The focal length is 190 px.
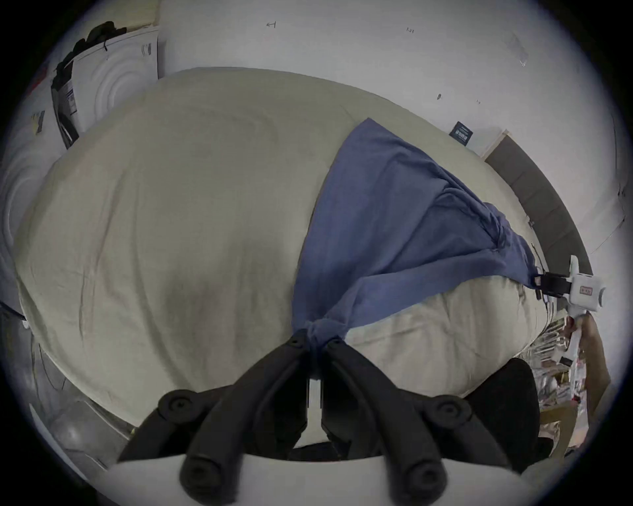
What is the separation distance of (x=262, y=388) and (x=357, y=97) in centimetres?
80.9

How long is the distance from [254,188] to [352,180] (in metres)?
0.124

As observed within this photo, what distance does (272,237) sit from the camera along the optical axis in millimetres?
164

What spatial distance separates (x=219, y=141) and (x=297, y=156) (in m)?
0.114

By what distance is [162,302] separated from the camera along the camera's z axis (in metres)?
0.113

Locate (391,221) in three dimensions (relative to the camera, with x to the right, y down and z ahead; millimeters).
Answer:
(91, -40, 214)

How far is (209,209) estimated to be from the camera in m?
0.159

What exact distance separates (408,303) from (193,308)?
0.208 metres

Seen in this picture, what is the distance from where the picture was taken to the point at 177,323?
113 mm

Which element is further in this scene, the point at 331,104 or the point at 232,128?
the point at 331,104

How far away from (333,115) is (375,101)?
18.59 inches

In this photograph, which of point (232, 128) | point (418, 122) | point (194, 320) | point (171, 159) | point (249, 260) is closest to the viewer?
point (194, 320)

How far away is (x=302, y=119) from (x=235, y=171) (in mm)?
198

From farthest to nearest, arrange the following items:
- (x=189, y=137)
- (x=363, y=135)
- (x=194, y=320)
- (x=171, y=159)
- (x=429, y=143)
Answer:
(x=429, y=143) > (x=363, y=135) > (x=189, y=137) > (x=171, y=159) > (x=194, y=320)

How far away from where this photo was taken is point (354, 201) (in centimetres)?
21.1

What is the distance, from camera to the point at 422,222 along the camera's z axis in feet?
0.761

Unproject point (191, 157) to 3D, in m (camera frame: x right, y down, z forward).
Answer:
(-0.159, -0.123, 0.182)

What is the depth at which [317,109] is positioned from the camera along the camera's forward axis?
0.332 m

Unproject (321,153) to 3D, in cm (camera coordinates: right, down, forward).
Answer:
(0.6, -14.5, 24.3)

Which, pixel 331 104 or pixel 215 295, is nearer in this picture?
pixel 215 295

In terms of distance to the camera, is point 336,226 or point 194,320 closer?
point 194,320

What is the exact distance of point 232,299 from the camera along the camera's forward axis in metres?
0.135

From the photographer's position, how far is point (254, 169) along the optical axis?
0.195 meters
